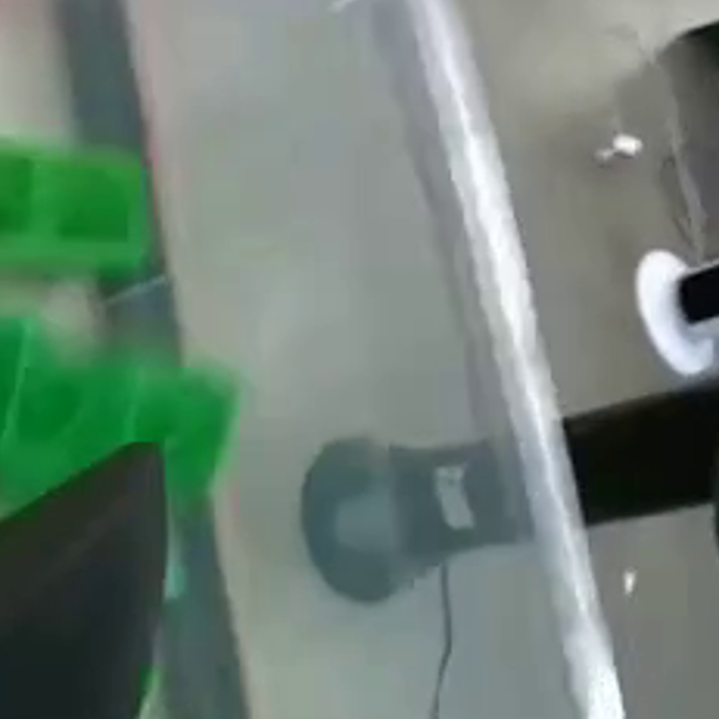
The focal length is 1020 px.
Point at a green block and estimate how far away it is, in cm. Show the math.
Position in the image: (60, 203)
Edges: (34, 272), (46, 151)
Size in the image = sqrt((46 - 34)^2 + (272 - 151)^2) = 122 px
Physical size: about 3.5 cm
Depth = focal length * physical size / size in the image = 1020 * 3.5 / 122 = 29.3 cm
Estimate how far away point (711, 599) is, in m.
2.113
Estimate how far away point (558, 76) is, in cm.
227.0
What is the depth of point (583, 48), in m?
2.388
